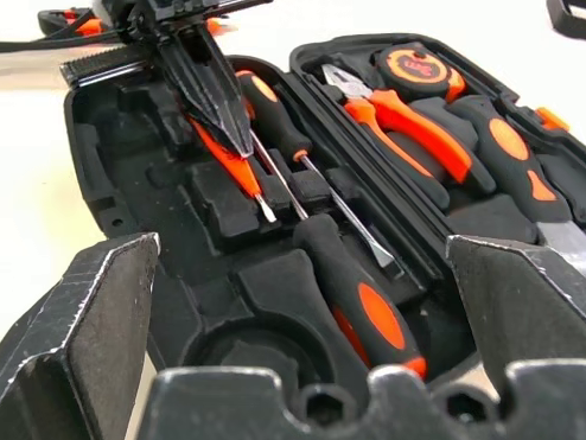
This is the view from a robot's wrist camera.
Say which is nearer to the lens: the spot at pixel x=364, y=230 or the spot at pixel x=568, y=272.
The spot at pixel x=568, y=272.
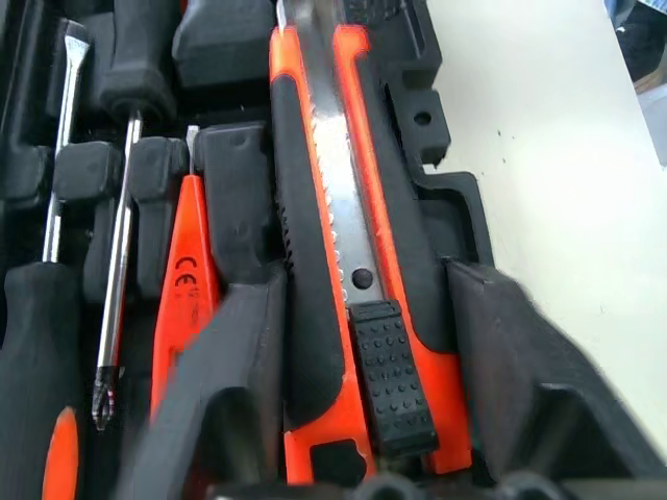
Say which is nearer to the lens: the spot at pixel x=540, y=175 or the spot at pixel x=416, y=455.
The spot at pixel x=416, y=455.
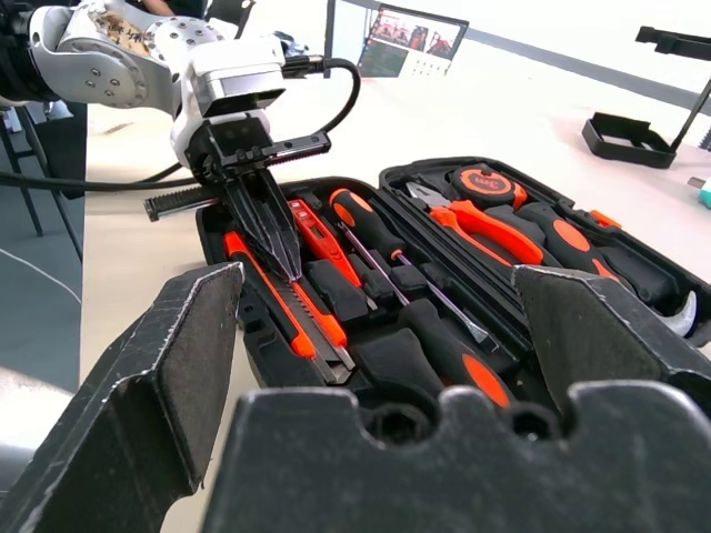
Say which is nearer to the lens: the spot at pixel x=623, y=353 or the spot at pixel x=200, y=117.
The spot at pixel x=623, y=353.
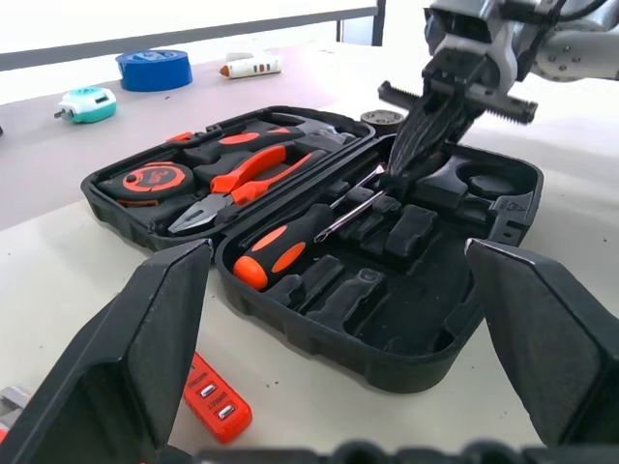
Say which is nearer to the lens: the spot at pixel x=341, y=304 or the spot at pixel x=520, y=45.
The spot at pixel x=341, y=304.
